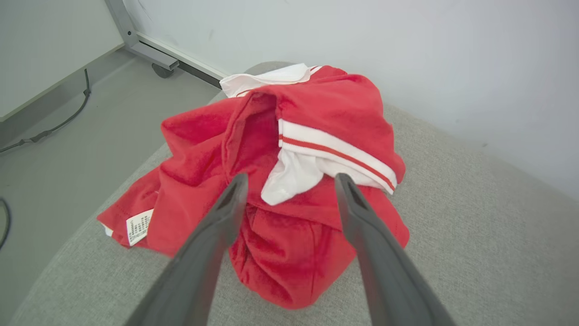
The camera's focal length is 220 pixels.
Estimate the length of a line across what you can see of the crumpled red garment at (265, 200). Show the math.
Real size ≈ 17.7 cm
Edge pixels: (207, 105), (322, 293)
Size in the image = √((322 − 207)² + (293 − 105)²) = 220 px
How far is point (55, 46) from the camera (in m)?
0.532
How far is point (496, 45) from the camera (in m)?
0.336
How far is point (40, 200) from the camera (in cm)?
51.4
